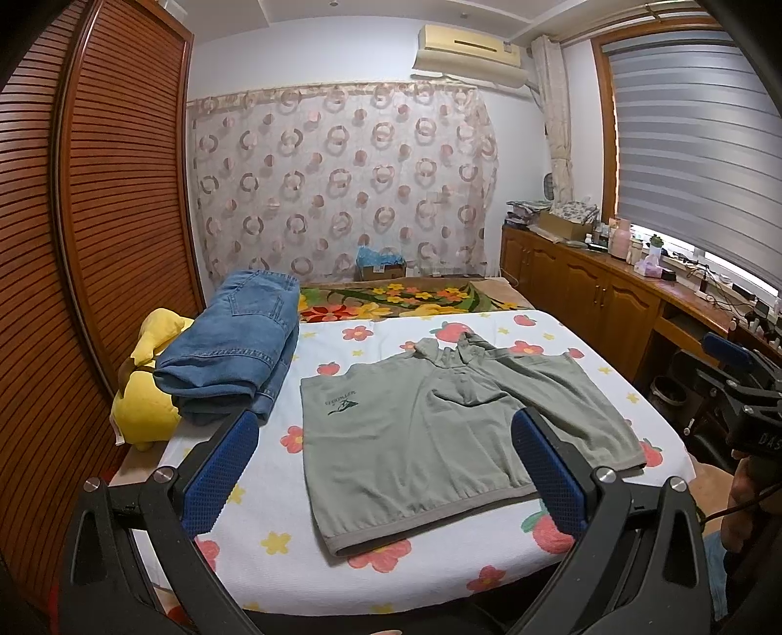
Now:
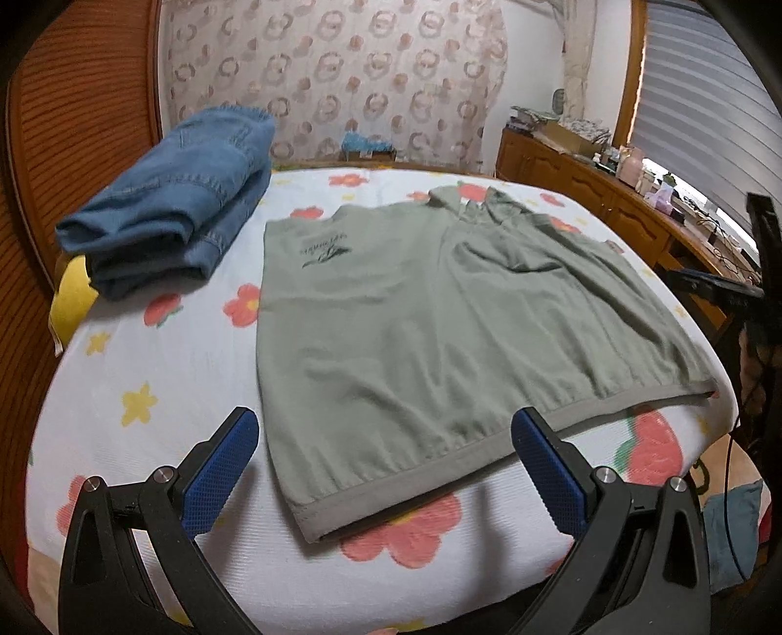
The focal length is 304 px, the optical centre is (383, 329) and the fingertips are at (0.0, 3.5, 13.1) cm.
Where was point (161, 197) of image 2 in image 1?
[232, 366]
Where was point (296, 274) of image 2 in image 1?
[324, 421]
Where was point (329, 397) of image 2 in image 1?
[345, 491]
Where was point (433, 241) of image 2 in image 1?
[413, 390]
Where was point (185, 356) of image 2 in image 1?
[261, 468]
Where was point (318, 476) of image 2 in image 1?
[338, 526]
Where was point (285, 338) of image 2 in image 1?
[320, 460]
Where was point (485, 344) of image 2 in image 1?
[436, 460]
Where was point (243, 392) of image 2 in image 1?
[298, 489]
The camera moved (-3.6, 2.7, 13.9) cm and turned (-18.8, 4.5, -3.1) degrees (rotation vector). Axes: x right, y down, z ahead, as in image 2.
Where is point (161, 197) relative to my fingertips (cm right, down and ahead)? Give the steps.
Match in image 1: (232, 366)
Lens distortion: too large to triangulate
Estimated depth ≈ 15.9 cm
Right of the camera ≈ -16.1 cm
Down from the camera ≈ -9.6 cm
Offset = (right, down, depth) − fingertips = (-16.1, -9.6, 15.9) − (0.0, 3.5, 13.1) = (-16.1, -13.1, 2.8) cm
Between the fingers? no
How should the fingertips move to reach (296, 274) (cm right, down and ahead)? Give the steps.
Match in image 1: (324, 421)
Lens distortion: too large to triangulate
Estimated depth ≈ 21.0 cm
Right of the camera ≈ -6.3 cm
Down from the camera ≈ -3.9 cm
Offset = (right, down, depth) − fingertips = (-6.3, -3.9, 21.0) − (0.0, 3.5, 13.1) = (-6.3, -7.4, 7.9) cm
Between the fingers? no
